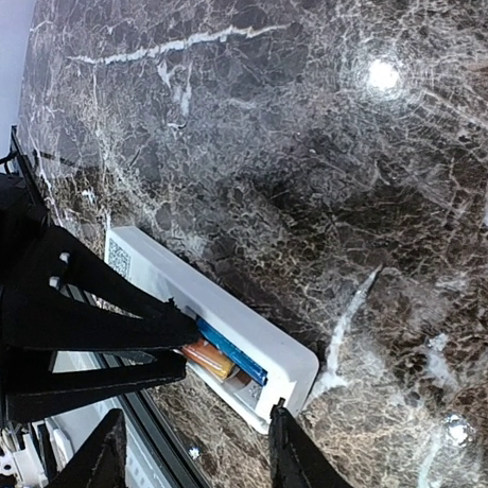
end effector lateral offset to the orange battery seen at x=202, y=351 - 0.2 centimetres to the right
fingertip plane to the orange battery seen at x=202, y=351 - 5.3 centimetres
